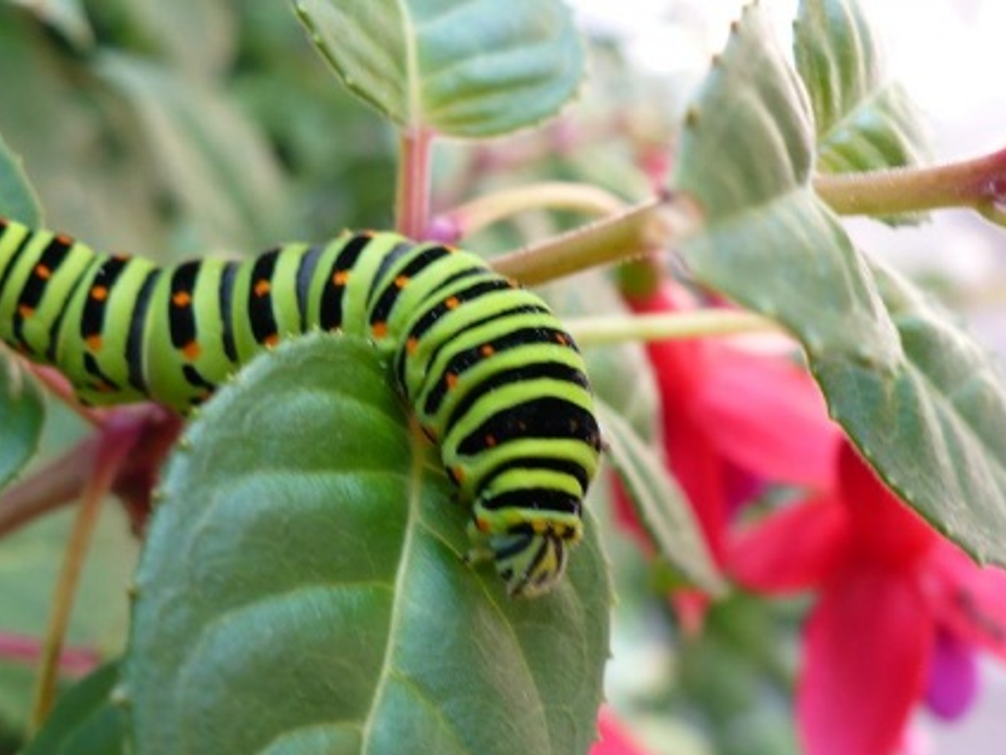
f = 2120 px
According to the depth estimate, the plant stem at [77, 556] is thirteen centimetres from the camera.
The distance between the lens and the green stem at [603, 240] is eleven centimetres.
